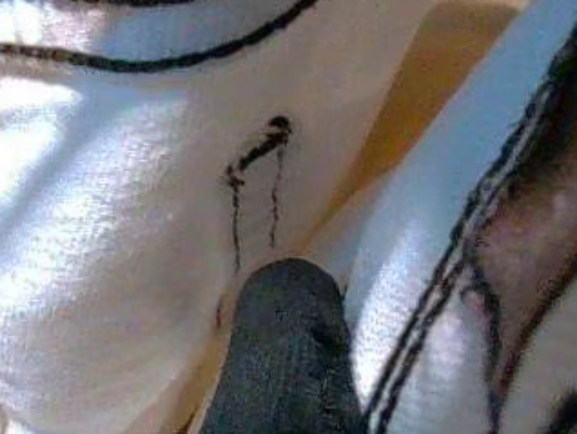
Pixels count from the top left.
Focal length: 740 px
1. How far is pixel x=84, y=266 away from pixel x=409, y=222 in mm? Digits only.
66
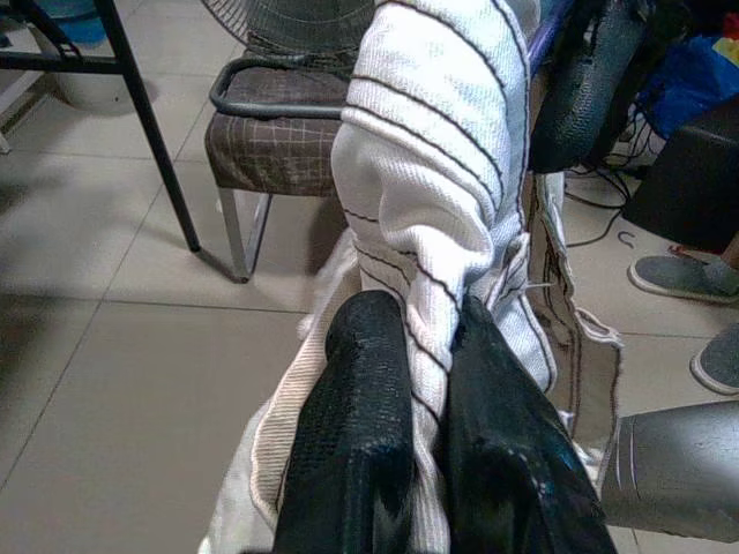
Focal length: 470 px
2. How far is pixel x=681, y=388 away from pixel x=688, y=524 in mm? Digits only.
864
